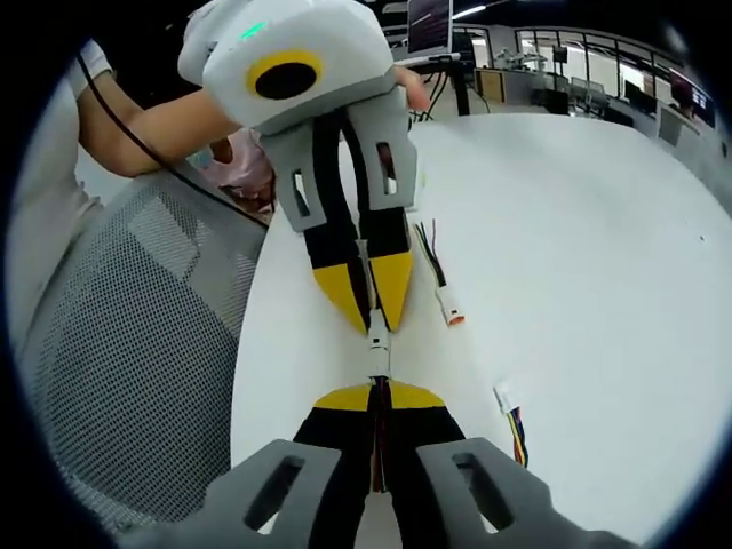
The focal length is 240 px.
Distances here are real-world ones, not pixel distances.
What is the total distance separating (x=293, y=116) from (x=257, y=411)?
17.6cm

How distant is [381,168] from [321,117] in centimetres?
4.4

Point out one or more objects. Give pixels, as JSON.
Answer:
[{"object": "large round white table", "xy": [595, 229]}]

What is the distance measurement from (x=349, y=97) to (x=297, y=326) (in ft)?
0.50

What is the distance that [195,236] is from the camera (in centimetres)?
20.6

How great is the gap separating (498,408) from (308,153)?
167mm

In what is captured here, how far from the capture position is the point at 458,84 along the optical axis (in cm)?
48.1

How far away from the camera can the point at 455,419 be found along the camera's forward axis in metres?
0.11

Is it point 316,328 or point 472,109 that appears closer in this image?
point 316,328

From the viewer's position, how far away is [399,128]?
10.0 cm

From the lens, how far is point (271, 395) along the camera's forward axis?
5.45 inches

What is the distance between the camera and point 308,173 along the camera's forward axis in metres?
0.12

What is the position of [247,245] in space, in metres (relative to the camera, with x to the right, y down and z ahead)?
(-0.152, -0.039, 0.259)

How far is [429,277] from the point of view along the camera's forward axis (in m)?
0.17

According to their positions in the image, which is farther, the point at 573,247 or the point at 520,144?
the point at 520,144

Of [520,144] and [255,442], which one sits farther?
[520,144]

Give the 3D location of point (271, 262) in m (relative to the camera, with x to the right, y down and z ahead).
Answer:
(-0.106, -0.016, 0.232)

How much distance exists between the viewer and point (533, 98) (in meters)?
2.79
